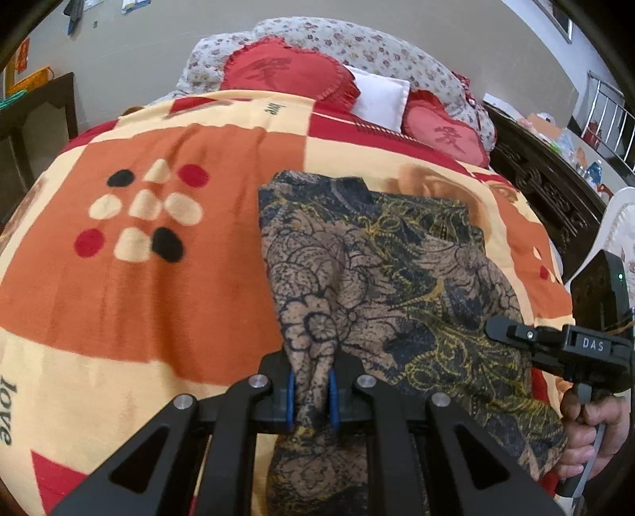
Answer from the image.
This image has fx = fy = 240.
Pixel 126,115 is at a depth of 27 cm.
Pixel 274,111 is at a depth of 28 cm.
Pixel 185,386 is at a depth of 12 cm.
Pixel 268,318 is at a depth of 16 cm.
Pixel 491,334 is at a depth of 14 cm.
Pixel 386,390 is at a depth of 7 cm.
